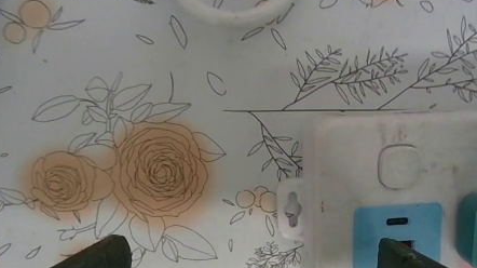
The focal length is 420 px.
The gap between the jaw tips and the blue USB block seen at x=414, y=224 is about 62 millimeters.
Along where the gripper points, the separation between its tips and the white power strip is 26 millimeters.
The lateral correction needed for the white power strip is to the right.
